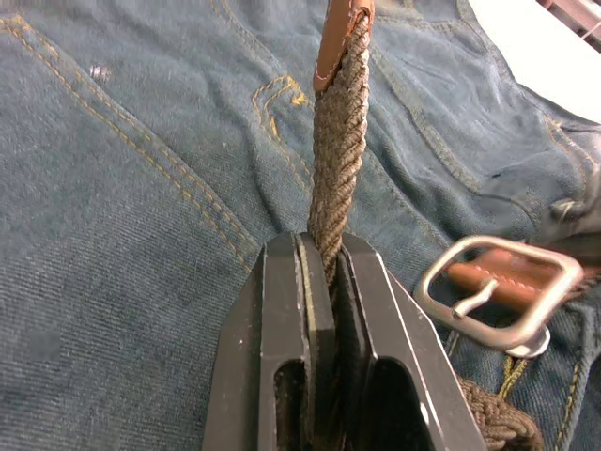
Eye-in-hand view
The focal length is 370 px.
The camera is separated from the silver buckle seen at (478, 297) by 4.9 in.
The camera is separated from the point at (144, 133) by 5.6 in.
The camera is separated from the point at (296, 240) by 3.3 in.
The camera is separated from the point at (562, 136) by 10.4 in.
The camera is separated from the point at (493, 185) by 8.2 in.
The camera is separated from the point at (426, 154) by 8.2 in.
